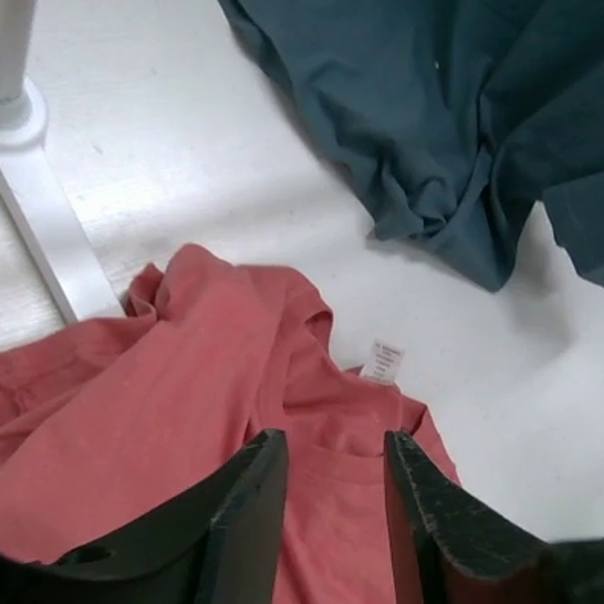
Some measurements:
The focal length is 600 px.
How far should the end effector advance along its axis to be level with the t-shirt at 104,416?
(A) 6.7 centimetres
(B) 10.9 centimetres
(B) 10.9 centimetres
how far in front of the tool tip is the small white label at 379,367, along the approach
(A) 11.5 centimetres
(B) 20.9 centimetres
(B) 20.9 centimetres
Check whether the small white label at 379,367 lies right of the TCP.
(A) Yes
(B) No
(A) Yes
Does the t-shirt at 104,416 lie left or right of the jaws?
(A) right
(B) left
(B) left
